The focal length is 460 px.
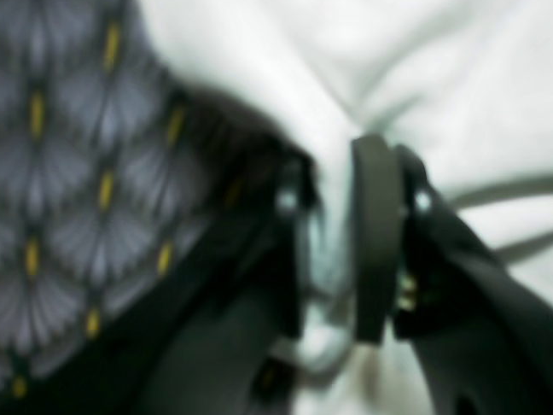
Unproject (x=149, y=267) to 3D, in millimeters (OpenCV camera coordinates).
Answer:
(-40, 20, 159)

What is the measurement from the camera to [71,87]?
0.153m

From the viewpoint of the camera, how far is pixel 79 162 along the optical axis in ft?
0.509

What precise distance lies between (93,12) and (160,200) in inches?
2.39

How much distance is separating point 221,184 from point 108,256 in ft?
0.139

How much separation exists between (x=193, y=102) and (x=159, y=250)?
0.050 meters

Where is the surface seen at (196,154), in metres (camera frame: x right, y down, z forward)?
(-0.025, -0.017, 0.157)

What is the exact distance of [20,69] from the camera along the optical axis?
151 millimetres

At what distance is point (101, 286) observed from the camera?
15.9 centimetres

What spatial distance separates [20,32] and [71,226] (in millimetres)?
60

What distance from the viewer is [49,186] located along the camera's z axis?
0.155 m

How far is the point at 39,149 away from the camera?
0.154m

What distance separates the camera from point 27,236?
15.7 centimetres

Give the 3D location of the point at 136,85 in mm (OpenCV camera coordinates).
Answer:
(-43, -38, 154)

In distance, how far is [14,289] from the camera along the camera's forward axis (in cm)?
15.8

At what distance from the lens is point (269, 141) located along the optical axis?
15.7cm
